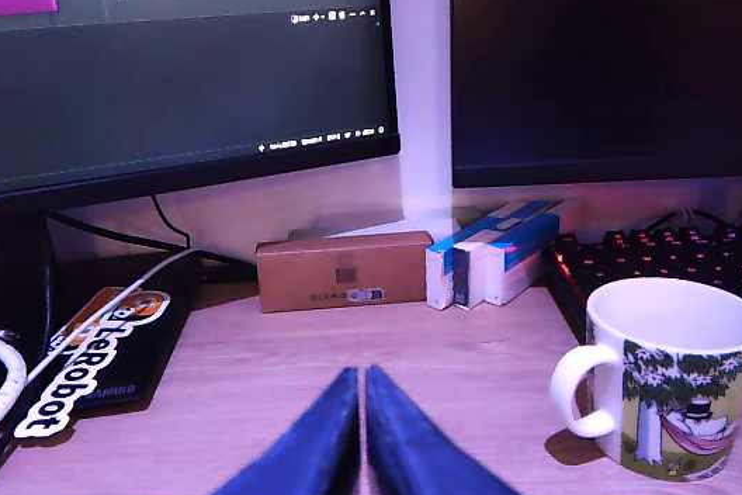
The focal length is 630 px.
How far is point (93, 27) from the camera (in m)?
0.41
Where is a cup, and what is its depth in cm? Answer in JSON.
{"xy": [668, 380], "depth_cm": 29.8}
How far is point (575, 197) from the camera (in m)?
0.57
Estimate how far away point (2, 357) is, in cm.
44.1
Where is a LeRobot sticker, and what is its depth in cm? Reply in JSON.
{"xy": [93, 359], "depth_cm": 45.4}
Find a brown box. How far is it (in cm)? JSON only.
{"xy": [342, 270], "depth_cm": 53.1}
